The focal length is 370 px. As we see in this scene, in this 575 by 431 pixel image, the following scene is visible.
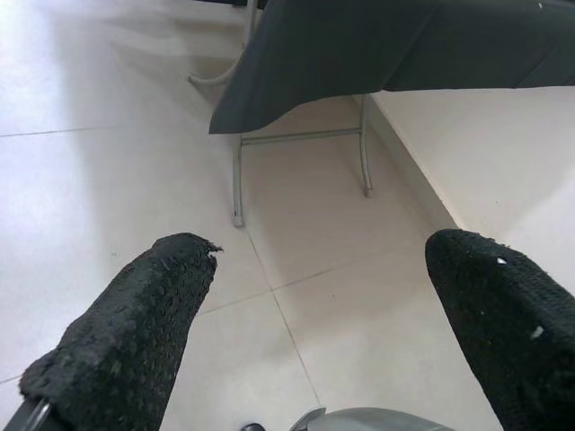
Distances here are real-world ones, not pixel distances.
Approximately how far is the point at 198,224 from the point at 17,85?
0.603m

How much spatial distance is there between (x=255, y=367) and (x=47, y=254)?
520 millimetres

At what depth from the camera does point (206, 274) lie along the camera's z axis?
9.6 centimetres

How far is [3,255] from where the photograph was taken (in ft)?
2.495

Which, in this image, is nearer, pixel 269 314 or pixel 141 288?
pixel 141 288

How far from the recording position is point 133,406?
2.46 inches

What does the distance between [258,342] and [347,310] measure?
0.860 feet

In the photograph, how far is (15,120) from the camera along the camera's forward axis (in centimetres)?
91.0

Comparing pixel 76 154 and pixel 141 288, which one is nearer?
pixel 141 288

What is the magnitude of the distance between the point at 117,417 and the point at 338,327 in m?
0.930

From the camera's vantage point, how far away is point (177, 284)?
77 millimetres

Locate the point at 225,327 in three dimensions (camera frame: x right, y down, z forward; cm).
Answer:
(-15.2, 25.1, 84.3)

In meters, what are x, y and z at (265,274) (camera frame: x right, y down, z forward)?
(-0.066, 0.146, 0.949)

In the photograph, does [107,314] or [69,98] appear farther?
[69,98]

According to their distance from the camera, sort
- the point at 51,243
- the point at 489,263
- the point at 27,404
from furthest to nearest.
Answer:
the point at 51,243, the point at 489,263, the point at 27,404

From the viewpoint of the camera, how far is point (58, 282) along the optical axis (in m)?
0.773

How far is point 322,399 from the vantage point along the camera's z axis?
33.00 inches

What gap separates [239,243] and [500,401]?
2.990ft

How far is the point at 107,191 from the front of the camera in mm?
906

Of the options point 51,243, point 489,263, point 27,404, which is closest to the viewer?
point 27,404

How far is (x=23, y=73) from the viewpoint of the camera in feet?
3.212

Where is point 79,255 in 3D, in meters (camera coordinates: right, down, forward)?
(-0.474, 0.083, 0.816)
